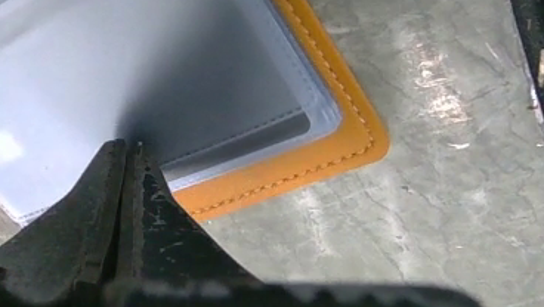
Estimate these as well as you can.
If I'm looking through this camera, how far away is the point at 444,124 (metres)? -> 0.144 m.
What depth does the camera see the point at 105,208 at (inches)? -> 3.9 in.
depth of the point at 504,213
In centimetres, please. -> 15.5 cm.
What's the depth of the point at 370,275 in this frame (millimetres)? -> 173 mm.
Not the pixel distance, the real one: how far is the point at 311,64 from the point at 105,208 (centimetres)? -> 5.7 cm.
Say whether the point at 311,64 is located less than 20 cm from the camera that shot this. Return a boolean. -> True
